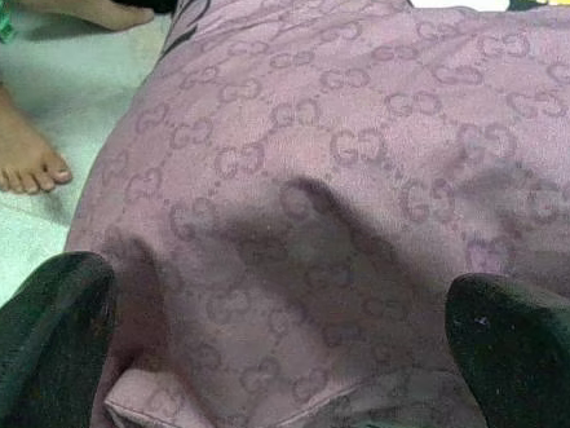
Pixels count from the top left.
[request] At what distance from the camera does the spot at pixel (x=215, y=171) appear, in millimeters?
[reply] 168 mm
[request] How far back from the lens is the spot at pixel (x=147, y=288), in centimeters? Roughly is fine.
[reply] 19 cm
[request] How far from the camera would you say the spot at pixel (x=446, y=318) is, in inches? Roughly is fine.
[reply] 4 in
